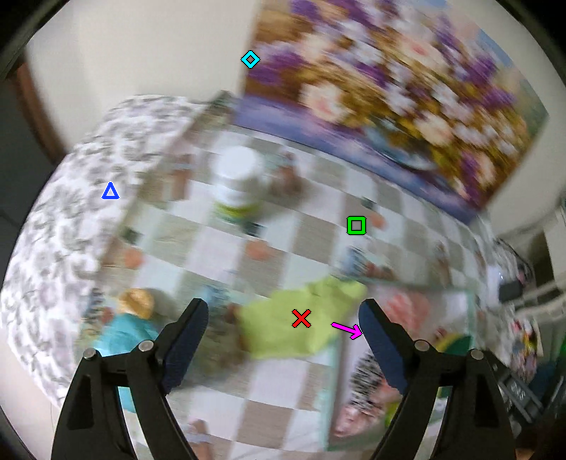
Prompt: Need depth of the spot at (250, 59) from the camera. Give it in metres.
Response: 0.265 m

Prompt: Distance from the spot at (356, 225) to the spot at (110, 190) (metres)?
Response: 0.419 m

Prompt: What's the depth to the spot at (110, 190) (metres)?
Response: 0.279 m

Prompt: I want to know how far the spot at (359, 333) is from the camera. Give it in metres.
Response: 0.259 m

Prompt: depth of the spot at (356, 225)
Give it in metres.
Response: 0.327 m

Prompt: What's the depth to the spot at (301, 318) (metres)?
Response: 0.256 m

